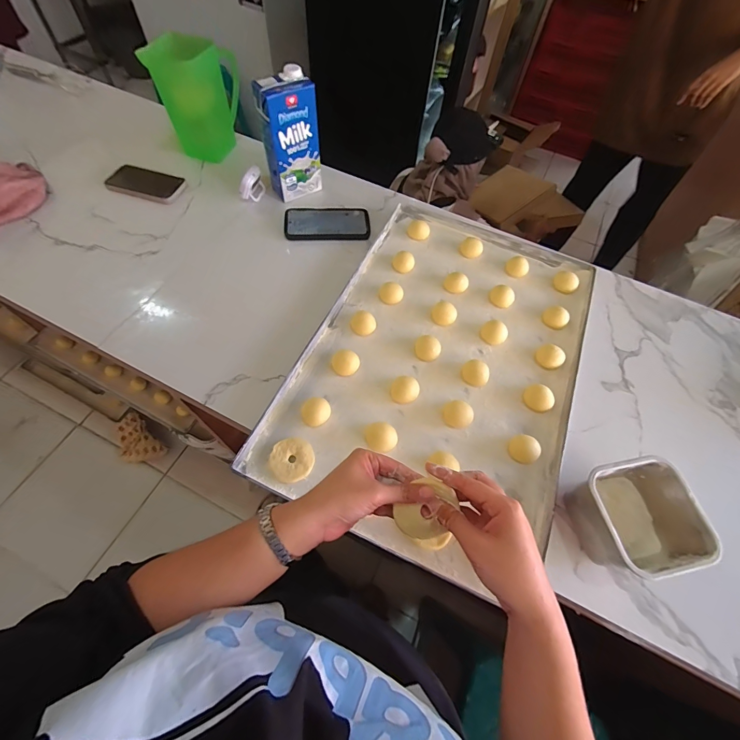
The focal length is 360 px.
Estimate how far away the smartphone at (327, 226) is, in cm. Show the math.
Opposite edges: (284, 224), (370, 224)
Real size across the line of sight: about 17.7 cm
Size in the image = 370 - 284 = 86 px
Depth = focal length * real size / size in the image = 360 * 17.7 / 86 = 74.1 cm
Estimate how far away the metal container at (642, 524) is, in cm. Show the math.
Opposite edges: (569, 518), (707, 518)
Real size across the line of sight: about 17.5 cm
Size in the image = 707 - 569 = 138 px
Depth = focal length * real size / size in the image = 360 * 17.5 / 138 = 45.7 cm
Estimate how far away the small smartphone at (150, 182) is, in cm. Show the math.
Opposite edges: (110, 175), (181, 192)
Real size across the line of sight: about 15.1 cm
Size in the image = sqrt((181 - 110)^2 + (192 - 175)^2) = 73 px
Depth = focal length * real size / size in the image = 360 * 15.1 / 73 = 74.5 cm
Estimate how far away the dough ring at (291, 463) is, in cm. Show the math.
Opposite edges: (268, 460), (315, 460)
Real size across the line of sight: about 6.5 cm
Size in the image = 315 - 268 = 47 px
Depth = focal length * real size / size in the image = 360 * 6.5 / 47 = 49.8 cm
